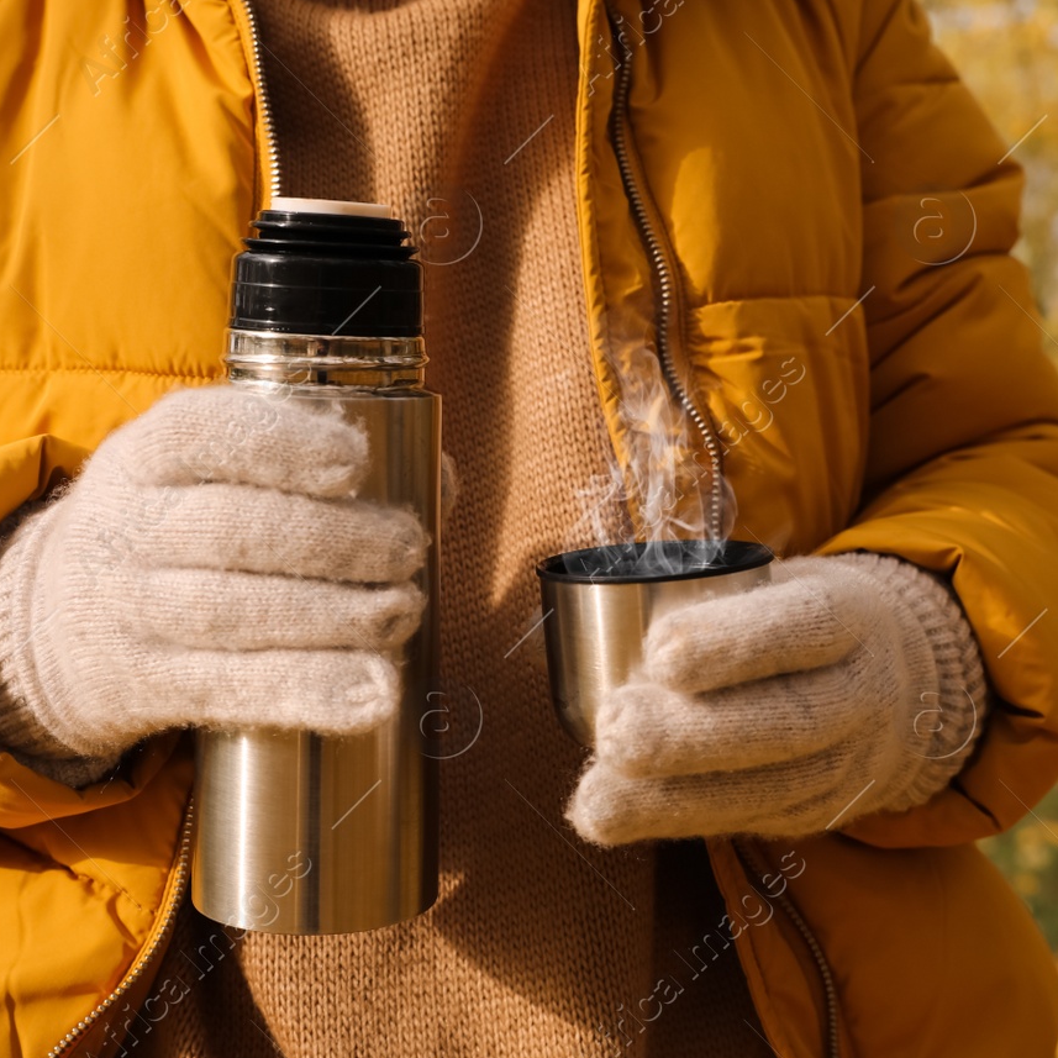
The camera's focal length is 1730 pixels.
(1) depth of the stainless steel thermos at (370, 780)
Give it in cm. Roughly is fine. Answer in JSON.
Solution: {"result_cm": 58}
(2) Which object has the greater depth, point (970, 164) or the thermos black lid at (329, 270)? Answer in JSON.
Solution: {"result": "point (970, 164)"}
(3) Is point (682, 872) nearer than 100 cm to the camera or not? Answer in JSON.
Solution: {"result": true}
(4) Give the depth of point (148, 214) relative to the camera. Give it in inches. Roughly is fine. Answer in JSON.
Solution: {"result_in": 26}
